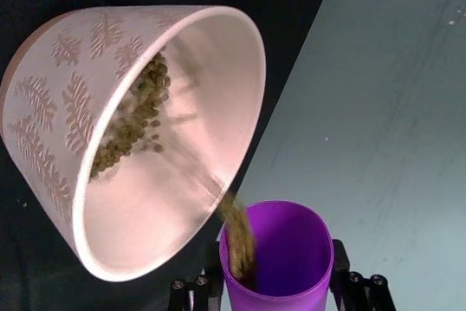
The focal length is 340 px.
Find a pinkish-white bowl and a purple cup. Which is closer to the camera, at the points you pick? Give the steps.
Pinkish-white bowl: at (56, 124), depth ~ 11.1 cm
Purple cup: at (278, 262), depth ~ 17.0 cm
Depths: 11.1 < 17.0
Closer to the camera: pinkish-white bowl
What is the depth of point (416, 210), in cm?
66.3
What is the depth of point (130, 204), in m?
0.194
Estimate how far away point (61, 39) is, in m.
0.130
